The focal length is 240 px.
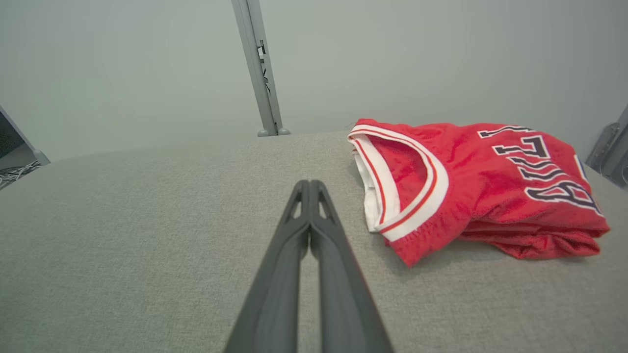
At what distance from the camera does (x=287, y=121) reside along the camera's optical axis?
0.76 metres

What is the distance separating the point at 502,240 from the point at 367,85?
21.84 inches

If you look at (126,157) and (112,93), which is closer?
(126,157)

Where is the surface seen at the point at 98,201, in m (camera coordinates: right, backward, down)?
(-0.319, -0.347, 0.041)

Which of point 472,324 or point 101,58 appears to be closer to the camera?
point 472,324

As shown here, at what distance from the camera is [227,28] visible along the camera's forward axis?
62.2 cm

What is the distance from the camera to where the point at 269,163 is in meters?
0.38

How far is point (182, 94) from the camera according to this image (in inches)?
29.07

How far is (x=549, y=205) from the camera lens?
18.5cm

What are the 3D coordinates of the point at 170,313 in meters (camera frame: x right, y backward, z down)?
(-0.125, -0.205, 0.122)

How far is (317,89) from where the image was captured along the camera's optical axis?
0.69 m

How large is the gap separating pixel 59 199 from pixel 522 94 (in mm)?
1053

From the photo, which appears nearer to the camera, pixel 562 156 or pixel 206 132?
pixel 562 156

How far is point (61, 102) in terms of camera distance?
795mm

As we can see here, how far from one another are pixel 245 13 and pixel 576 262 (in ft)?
2.45

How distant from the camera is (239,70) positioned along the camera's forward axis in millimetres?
682

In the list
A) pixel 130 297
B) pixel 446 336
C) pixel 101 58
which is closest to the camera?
pixel 446 336

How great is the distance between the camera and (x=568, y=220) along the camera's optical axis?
18.7cm

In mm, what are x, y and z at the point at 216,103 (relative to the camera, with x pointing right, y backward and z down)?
(-301, -745, -220)

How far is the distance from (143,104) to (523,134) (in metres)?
0.95

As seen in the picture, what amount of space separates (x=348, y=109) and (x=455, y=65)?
29.8 centimetres

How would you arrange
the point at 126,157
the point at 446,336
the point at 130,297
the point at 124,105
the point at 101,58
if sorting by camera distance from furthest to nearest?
the point at 124,105, the point at 101,58, the point at 126,157, the point at 130,297, the point at 446,336

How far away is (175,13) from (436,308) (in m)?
0.81
